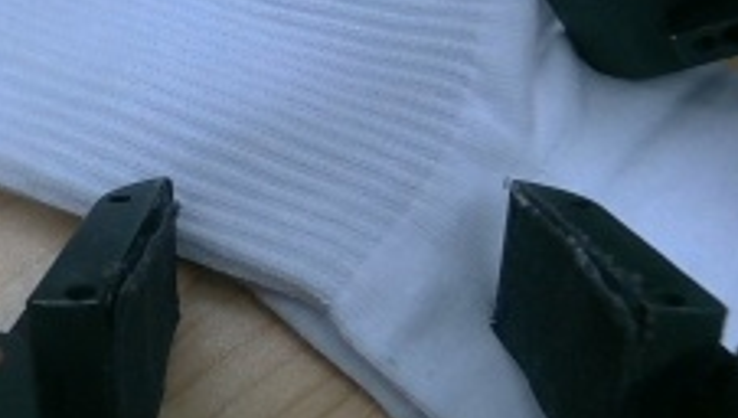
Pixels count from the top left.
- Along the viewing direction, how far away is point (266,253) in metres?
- 0.103 m
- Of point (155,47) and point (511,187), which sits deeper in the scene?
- Point (155,47)
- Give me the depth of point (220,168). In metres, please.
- 0.100 m
